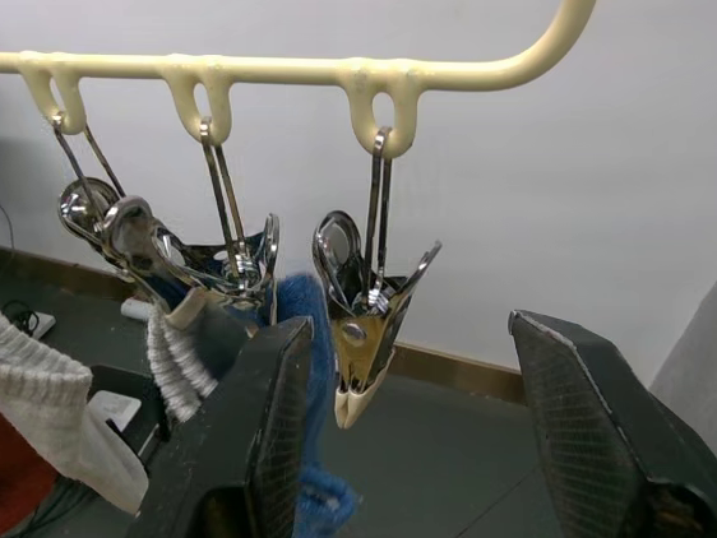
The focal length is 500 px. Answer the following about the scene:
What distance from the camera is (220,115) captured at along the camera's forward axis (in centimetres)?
16.1

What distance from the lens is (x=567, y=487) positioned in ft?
0.253

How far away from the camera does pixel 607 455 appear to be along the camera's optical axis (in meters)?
0.065

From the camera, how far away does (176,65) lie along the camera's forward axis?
153 mm

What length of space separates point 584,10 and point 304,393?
0.346 feet

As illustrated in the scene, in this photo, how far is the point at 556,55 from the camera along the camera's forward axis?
0.125 metres

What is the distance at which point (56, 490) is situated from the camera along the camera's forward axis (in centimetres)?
90.2

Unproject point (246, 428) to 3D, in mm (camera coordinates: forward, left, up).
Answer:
(66, 15, -21)

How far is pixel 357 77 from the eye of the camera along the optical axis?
0.145 meters

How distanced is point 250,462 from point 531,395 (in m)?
0.058

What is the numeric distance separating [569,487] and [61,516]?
41.09 inches

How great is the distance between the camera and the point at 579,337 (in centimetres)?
8.3

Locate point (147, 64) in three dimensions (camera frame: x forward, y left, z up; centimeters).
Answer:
(15.8, 6.6, 6.4)

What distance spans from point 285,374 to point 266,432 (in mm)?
13

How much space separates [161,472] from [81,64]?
0.526ft

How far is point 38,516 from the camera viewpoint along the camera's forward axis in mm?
871

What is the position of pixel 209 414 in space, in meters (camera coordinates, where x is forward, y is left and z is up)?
(0.071, 0.021, -0.021)

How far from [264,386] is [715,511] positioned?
0.191 ft
